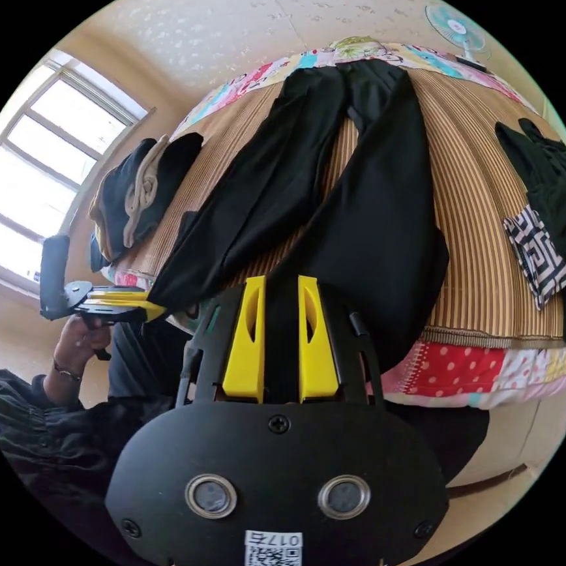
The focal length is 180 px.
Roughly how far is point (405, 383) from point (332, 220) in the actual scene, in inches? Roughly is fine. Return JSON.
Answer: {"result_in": 7}
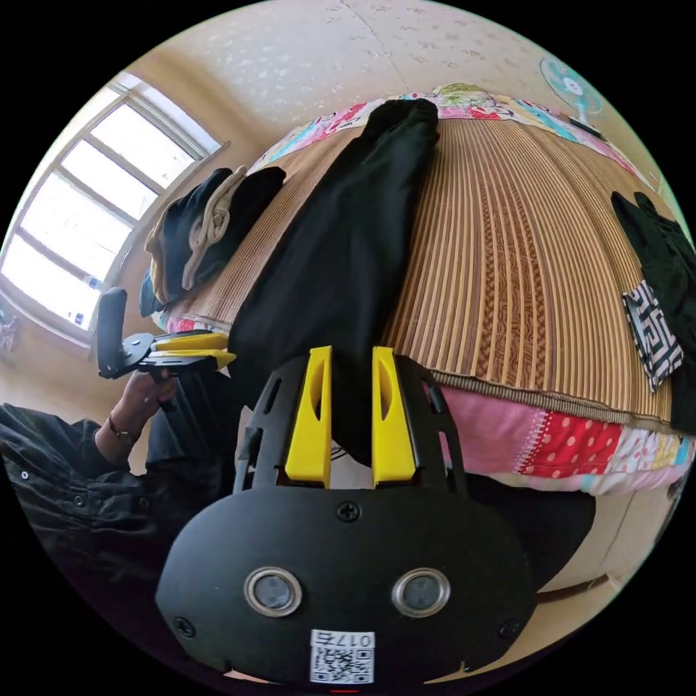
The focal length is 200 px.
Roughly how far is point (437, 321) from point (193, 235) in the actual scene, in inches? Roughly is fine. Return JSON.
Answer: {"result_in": 19}
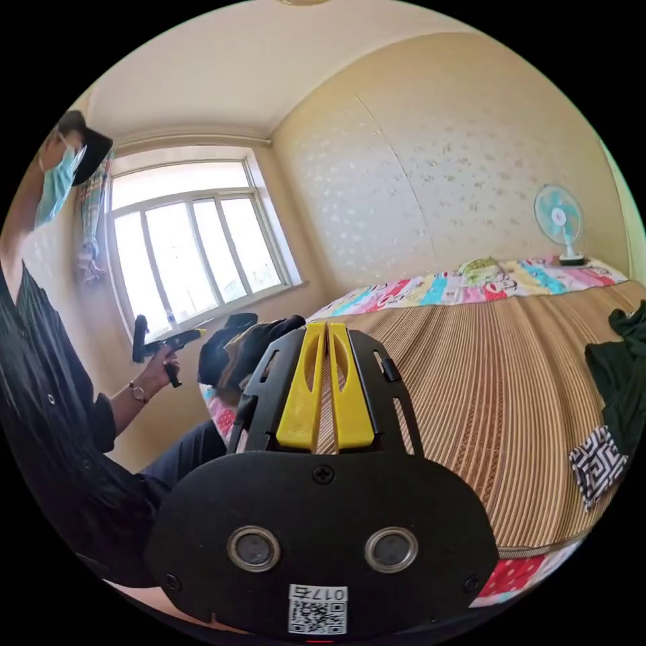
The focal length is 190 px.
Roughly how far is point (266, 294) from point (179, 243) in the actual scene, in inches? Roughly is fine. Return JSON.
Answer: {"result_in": 38}
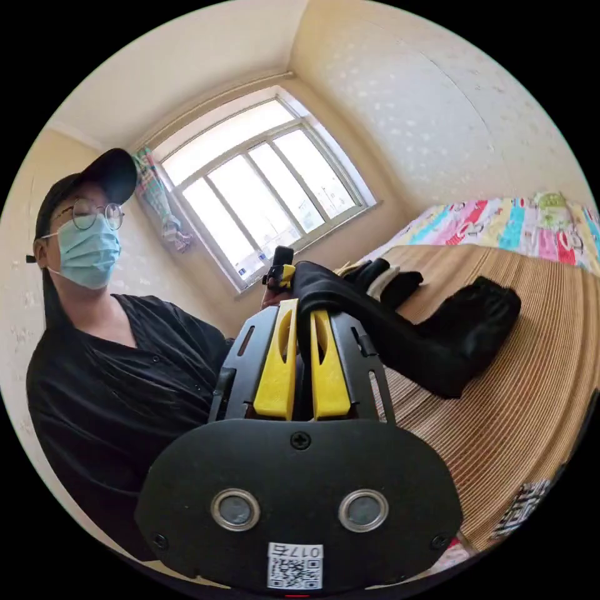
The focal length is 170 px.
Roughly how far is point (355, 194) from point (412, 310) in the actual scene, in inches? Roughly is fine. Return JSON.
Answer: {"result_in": 62}
